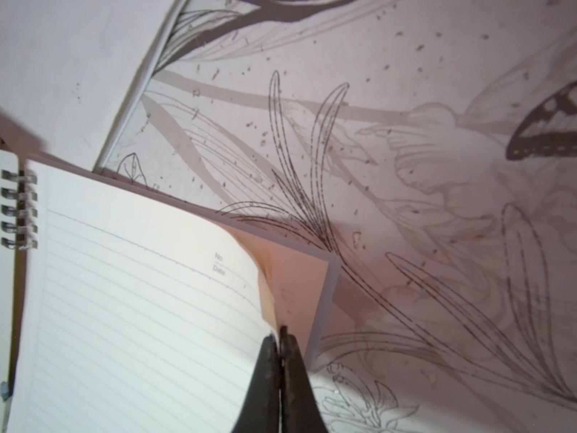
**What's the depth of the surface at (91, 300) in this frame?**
13.4 cm

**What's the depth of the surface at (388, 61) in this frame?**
9.4 cm

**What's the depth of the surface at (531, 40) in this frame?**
8.3 cm

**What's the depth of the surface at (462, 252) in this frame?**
9.1 cm

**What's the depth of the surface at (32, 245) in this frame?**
14.2 cm

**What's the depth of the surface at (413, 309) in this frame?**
9.7 cm

